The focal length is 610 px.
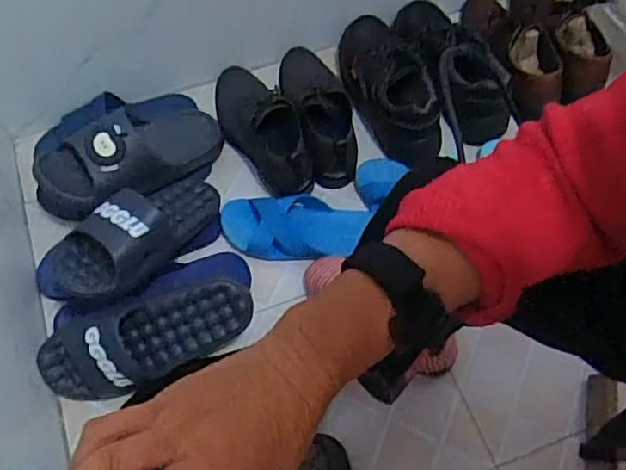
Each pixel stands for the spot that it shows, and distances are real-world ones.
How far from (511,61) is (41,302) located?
841mm

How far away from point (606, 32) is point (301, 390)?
100.4 centimetres

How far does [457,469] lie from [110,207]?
559 millimetres

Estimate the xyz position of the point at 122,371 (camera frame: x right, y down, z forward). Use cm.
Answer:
(-23.3, 16.6, 74.7)

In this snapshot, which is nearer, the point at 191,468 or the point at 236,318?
the point at 191,468

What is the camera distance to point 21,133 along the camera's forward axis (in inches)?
40.68

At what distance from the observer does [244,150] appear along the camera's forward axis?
98.0 cm

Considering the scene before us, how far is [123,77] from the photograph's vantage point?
106.5 cm

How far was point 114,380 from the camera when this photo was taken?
2.471ft

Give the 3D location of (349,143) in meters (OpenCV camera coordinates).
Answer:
(0.055, -0.139, 0.926)

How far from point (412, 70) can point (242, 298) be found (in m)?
0.462

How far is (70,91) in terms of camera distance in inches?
40.87

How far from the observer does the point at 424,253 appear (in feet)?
1.140

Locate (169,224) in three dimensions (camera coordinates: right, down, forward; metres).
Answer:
(-0.203, -0.015, 0.867)

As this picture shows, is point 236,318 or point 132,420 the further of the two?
point 236,318

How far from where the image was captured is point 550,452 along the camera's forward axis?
2.575ft

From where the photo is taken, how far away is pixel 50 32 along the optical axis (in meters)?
0.940

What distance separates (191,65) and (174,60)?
3.3cm

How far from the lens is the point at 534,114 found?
1.003 meters

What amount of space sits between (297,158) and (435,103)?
0.238 m

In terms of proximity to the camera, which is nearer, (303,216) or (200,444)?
(200,444)

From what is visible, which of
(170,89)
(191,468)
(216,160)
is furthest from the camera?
(170,89)

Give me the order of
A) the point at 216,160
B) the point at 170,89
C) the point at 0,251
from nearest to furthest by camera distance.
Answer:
the point at 0,251 < the point at 216,160 < the point at 170,89
